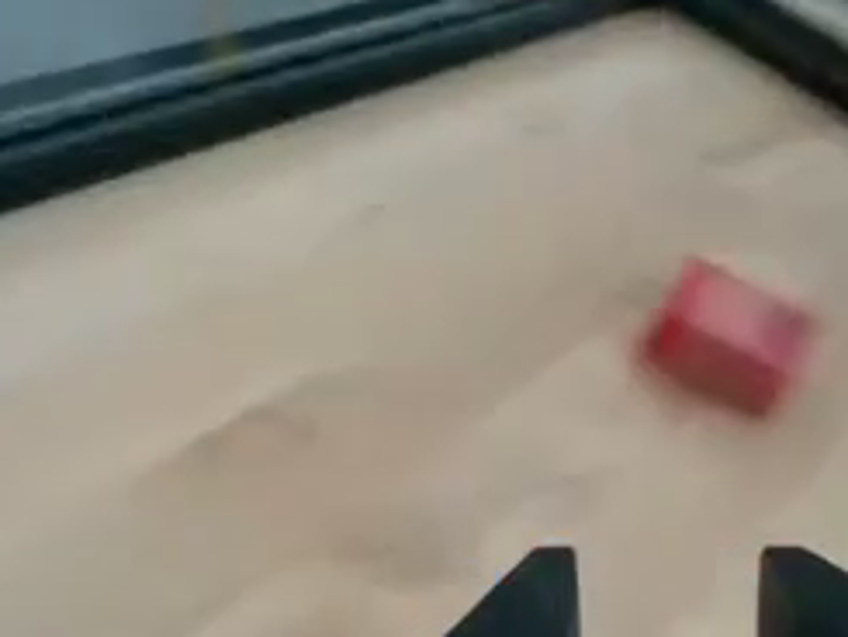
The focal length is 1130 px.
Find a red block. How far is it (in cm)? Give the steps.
Position in the image: (732, 330)
Edge pixels: (667, 309), (797, 374)
Span in the image = √((797 − 667)² + (374 − 309)²) = 145 px
True span ≈ 5.3 cm
Depth = focal length × true span ÷ span in the image = 1130 × 5.3 ÷ 145 = 41.3 cm
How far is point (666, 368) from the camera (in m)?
0.42
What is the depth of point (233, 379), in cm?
34.8
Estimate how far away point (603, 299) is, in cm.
44.7
